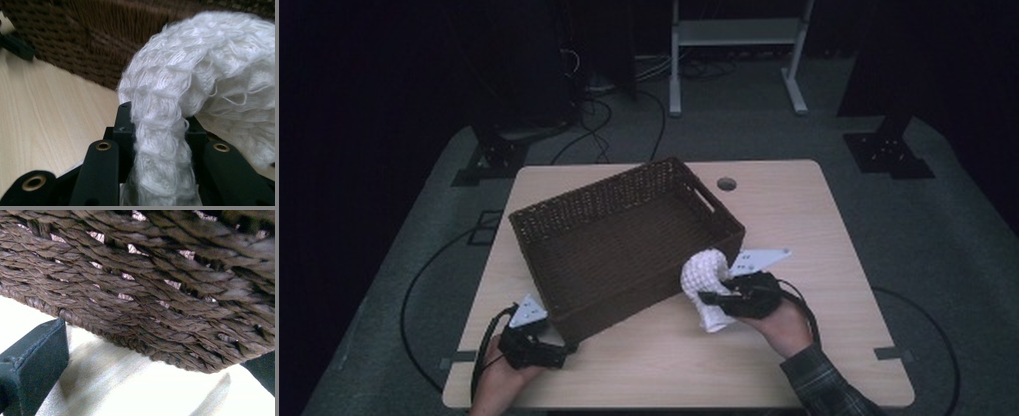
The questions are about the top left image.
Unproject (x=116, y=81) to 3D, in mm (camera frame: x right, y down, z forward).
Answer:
(-25, -24, 216)

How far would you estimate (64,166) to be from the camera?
0.182 metres

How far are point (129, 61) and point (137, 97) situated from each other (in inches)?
3.78

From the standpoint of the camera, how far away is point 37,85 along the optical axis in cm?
25.2

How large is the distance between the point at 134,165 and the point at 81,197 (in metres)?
0.029

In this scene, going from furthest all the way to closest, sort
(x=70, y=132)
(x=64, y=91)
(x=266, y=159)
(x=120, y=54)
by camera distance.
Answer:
(x=64, y=91) > (x=70, y=132) > (x=120, y=54) > (x=266, y=159)

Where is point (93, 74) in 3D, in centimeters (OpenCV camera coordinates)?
(-5.4, -3.5, 22.9)

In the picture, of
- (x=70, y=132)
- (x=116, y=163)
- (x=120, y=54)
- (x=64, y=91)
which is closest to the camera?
(x=116, y=163)

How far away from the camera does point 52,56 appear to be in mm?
253

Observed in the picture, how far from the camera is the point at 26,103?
0.234 m

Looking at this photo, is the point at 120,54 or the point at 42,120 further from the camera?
the point at 42,120

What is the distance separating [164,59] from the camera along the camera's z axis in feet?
0.249

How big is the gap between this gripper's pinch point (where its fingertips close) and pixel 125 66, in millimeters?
86

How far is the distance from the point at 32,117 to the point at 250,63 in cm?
22.8

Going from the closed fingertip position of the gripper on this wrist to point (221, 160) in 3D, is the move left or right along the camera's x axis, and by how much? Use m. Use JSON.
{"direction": "right", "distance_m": 0.022}

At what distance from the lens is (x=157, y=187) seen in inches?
2.55

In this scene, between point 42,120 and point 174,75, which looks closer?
point 174,75

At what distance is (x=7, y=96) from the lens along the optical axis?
9.57 inches

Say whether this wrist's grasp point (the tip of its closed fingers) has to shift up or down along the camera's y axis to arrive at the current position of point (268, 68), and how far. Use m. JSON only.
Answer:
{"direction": "up", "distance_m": 0.022}

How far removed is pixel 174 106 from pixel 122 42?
10.3 centimetres

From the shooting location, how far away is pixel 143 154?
69 millimetres

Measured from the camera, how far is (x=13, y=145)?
0.199m

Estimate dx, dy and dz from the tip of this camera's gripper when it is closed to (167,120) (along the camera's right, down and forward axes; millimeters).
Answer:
(5, -2, -43)

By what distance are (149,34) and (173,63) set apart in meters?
0.068

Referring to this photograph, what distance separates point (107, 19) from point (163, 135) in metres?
0.110

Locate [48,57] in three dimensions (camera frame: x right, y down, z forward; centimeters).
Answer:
(-12.6, -6.5, 26.0)

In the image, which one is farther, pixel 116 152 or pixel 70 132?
pixel 70 132
